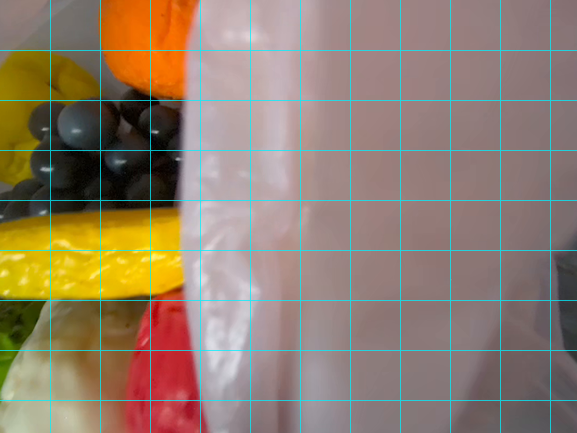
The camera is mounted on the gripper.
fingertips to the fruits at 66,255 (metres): 0.091
